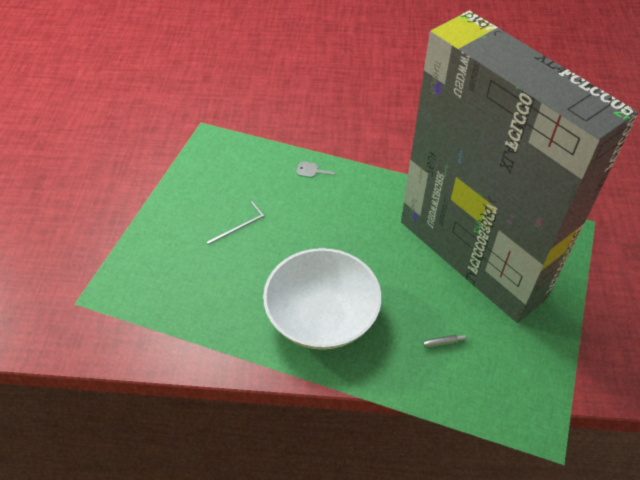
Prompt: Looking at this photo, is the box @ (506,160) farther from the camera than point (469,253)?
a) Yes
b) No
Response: b)

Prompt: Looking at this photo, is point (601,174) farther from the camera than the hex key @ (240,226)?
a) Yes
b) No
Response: b)

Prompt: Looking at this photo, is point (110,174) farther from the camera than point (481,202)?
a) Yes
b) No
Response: a)

